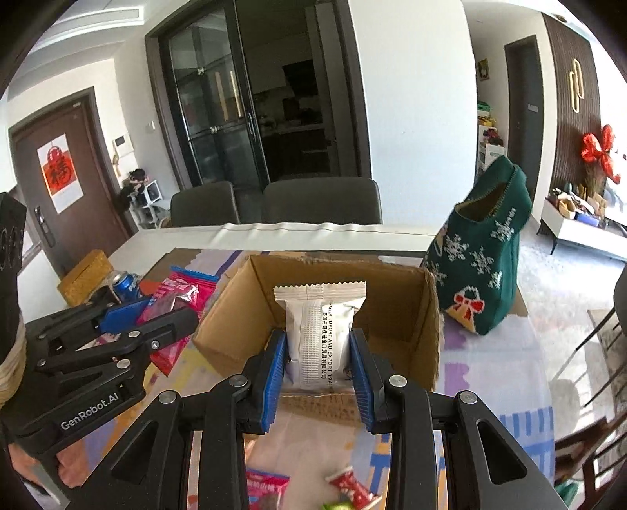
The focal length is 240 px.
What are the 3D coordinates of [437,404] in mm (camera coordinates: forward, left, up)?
(68, -42, -47)

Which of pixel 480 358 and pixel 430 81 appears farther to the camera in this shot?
pixel 430 81

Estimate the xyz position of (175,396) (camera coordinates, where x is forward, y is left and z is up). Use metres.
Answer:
(0.064, 0.048, -0.043)

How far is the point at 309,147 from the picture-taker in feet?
10.001

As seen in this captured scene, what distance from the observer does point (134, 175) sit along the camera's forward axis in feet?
5.189

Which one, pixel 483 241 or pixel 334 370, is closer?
pixel 334 370

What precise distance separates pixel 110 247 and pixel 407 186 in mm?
2561

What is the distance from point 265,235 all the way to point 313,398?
0.536 m

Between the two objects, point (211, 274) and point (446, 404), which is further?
point (211, 274)

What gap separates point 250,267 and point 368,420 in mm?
275

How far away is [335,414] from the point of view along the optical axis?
220mm

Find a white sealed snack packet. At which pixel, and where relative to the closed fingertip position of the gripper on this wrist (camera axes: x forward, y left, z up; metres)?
(319,334), offset (-0.021, 0.000, 0.007)

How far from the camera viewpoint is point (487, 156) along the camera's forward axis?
7.656 feet

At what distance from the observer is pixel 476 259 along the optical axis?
0.273 metres

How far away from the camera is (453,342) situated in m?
0.320

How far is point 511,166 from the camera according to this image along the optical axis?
0.232m

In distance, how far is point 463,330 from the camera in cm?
33.1

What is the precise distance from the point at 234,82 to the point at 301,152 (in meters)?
2.040
